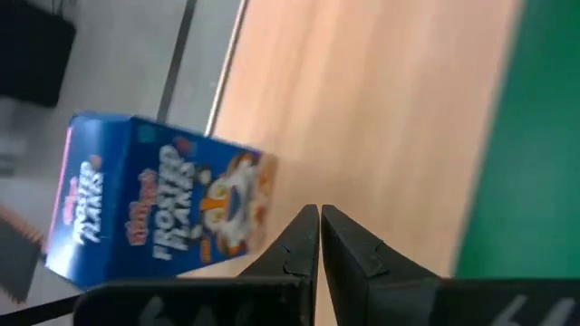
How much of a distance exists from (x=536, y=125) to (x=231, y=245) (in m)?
0.214

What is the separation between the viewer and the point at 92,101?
172.4 cm

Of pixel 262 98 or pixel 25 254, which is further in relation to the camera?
pixel 25 254

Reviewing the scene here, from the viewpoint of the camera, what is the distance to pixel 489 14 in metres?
0.172

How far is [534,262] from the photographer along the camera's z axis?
0.608 feet

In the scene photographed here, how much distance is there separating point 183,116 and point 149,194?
139.7 centimetres

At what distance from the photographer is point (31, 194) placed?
6.183ft

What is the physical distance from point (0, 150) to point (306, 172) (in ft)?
9.317

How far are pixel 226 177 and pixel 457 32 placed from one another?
6.55 inches

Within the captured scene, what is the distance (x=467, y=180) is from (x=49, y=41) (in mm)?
2382

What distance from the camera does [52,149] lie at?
184.1 cm

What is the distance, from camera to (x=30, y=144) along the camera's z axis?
1.950m

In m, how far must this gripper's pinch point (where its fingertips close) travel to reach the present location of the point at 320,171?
0.098

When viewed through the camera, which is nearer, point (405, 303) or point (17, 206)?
point (405, 303)

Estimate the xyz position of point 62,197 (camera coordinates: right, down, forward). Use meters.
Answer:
(-0.094, 0.013, 0.119)

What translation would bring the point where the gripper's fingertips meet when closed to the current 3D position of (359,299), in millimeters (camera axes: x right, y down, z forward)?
(4, 10, -47)

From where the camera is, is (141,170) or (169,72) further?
(169,72)

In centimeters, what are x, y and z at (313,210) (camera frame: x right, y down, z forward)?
(0.7, 1.5, 9.9)

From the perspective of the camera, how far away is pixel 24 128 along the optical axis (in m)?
2.002

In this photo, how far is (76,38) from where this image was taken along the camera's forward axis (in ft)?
6.107

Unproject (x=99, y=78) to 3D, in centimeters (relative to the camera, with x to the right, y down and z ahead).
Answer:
(-114.6, -51.9, 172.2)

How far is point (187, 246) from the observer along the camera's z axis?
0.153 meters

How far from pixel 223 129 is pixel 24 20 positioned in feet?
7.178

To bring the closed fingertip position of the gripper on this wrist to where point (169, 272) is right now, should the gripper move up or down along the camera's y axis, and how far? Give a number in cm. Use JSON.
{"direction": "down", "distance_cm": 3.3}

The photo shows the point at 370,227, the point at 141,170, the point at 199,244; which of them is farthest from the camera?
the point at 370,227

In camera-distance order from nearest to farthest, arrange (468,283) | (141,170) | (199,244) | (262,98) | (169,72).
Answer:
(468,283), (141,170), (199,244), (262,98), (169,72)

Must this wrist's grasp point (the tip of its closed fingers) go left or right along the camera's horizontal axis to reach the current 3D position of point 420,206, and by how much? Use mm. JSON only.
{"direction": "right", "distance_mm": 67}
